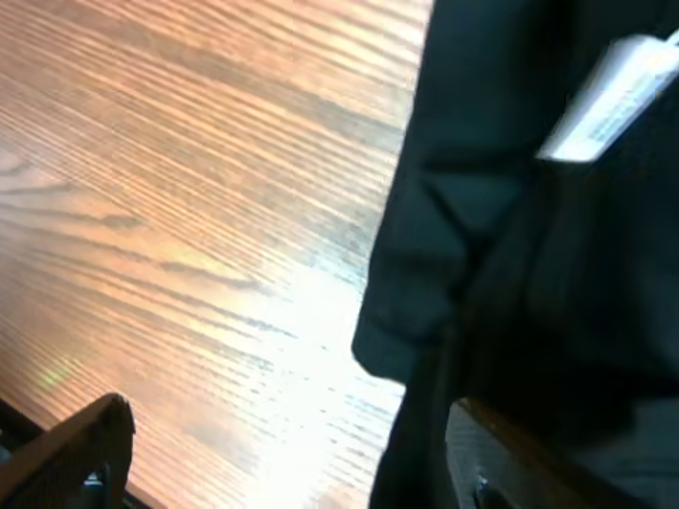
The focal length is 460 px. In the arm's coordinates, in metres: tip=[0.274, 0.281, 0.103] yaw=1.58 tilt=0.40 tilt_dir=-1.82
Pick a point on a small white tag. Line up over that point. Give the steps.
Small white tag: pixel (599, 110)
Spot straight below the gripper: (386, 265)
Offset right in the image ≈ 0.062 m
Offset up in the image ≈ 0.059 m
Image right, in the arm's axes = (cos(yaw), sin(yaw)) = (cos(1.58), sin(1.58)) = (-0.009, 1.000)
Image up, in the arm's axes = (-sin(yaw), cos(yaw)) = (-1.000, -0.009)
Move = offset right * image right + offset up * image up = 0.062 * (-0.009, 1.000) + 0.059 * (-1.000, -0.009) = (-0.060, 0.061) m
Target = tip + move = (0.274, 0.281) + (-0.060, 0.061) = (0.214, 0.342) m
Distance to move = sqrt((-0.060)^2 + 0.061^2) = 0.086 m
Lined up before moving (within 0.02 m)? 0.086 >= 0.02, so no
